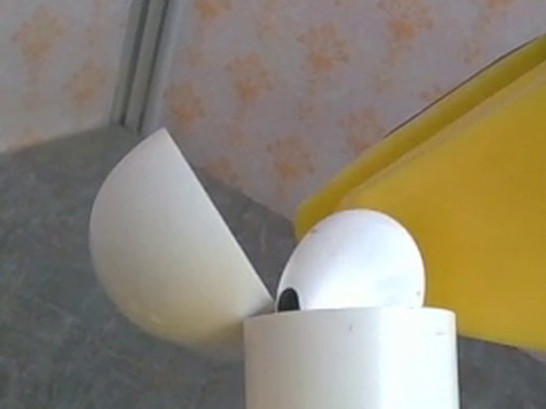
> Please report the distance between the lens and the point at (478, 39).
27.2 inches
> Please report the distance between the lens and the point at (47, 87).
31.7 inches
> Please report the distance between the lens and the point at (9, 317).
22.1 inches
